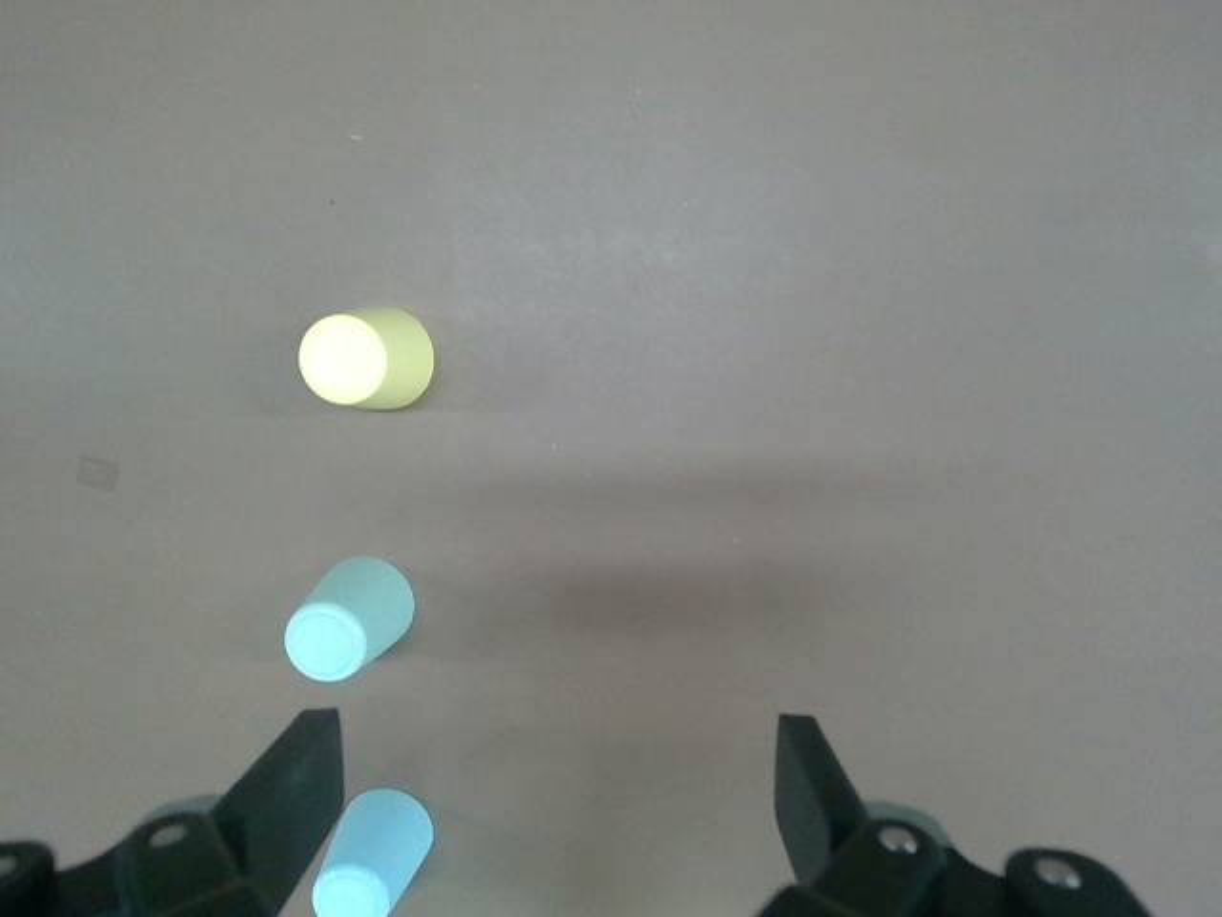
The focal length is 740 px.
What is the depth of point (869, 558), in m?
0.564
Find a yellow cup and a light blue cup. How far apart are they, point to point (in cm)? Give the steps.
Yellow cup: pixel (363, 358), depth ≈ 46.5 cm
Light blue cup: pixel (354, 616), depth ≈ 49.9 cm
Difference across the image ≈ 17.1 cm
Depth difference = 49.9 - 46.5 = 3.4 cm
Straight-line distance = sqrt(difference across the image^2 + depth difference^2) = sqrt(17.1^2 + 3.4^2) = 17.4 cm
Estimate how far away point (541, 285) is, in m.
0.539
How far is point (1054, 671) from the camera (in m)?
0.575
